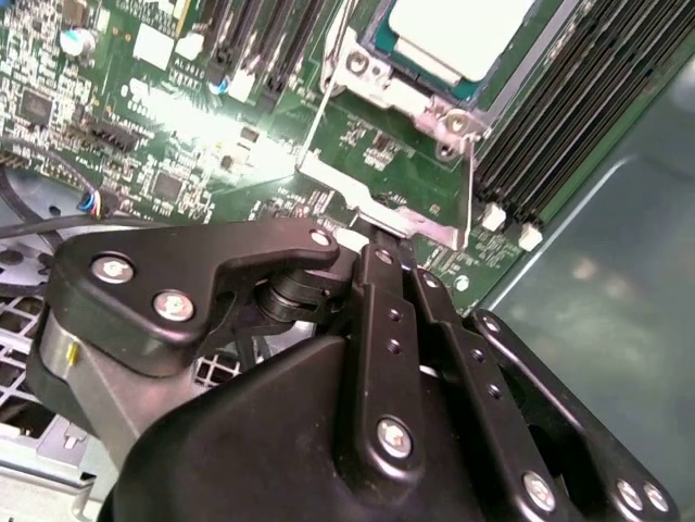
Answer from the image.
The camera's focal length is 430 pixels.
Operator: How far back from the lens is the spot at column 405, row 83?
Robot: Approximately 0.168 m.
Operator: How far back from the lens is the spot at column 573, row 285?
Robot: Approximately 0.176 m.
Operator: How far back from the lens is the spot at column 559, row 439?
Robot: Approximately 0.094 m.
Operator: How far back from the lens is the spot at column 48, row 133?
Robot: Approximately 0.181 m.
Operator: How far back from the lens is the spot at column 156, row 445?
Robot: Approximately 0.054 m.
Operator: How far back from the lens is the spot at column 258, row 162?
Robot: Approximately 0.188 m.
